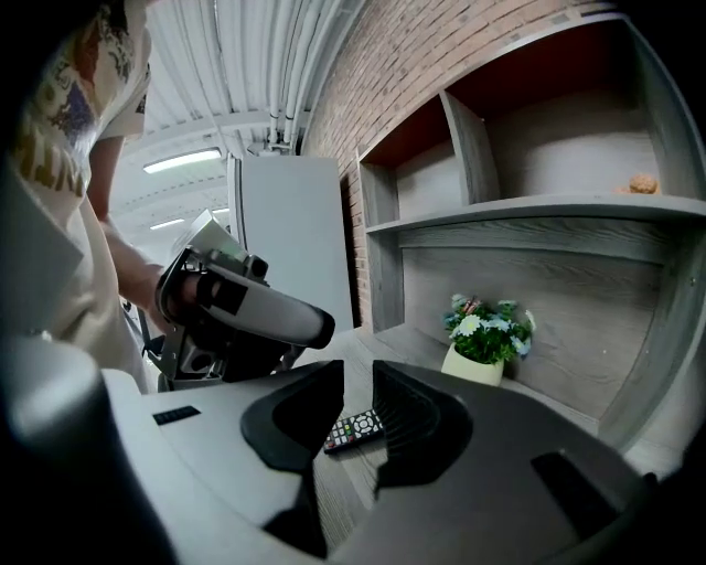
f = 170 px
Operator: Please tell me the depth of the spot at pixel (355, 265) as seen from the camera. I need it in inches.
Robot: 38.0 in from the camera.
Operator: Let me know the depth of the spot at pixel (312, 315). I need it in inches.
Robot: Looks like 3.6 in.
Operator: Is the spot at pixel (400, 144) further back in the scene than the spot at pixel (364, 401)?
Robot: yes
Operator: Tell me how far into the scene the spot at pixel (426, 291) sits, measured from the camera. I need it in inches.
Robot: The spot at pixel (426, 291) sits about 18.6 in away.
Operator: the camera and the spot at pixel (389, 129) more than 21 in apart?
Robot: no
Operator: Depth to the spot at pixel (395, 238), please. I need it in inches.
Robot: It's 20.4 in away.
